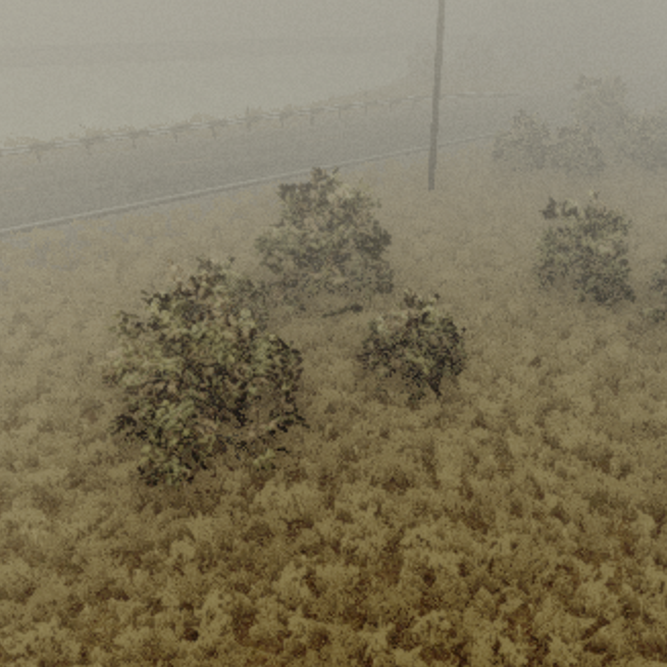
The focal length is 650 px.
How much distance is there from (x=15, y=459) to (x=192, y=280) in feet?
15.9

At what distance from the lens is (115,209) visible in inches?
988

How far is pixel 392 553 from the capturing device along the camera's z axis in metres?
10.4

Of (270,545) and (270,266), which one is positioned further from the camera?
(270,266)

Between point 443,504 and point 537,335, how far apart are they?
6.76 meters

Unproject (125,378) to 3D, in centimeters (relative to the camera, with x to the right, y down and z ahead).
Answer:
(-321, 76, 1137)

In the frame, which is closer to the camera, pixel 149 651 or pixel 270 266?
pixel 149 651

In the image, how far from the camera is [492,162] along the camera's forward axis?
30686 millimetres

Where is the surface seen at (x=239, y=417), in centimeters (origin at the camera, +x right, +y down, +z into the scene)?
(-155, 152, 1209)

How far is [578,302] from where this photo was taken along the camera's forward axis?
17.9 m

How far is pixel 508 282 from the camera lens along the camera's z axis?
60.9ft

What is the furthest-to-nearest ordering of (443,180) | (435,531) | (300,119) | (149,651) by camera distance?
(300,119) → (443,180) → (435,531) → (149,651)

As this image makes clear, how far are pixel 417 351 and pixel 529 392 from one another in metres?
2.74

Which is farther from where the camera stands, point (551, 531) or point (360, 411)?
point (360, 411)

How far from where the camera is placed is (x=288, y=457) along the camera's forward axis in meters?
12.1

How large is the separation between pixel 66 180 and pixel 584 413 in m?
22.3

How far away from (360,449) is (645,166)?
2422cm

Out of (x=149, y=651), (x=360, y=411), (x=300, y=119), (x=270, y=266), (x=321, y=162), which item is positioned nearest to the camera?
(x=149, y=651)

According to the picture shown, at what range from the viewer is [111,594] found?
404 inches
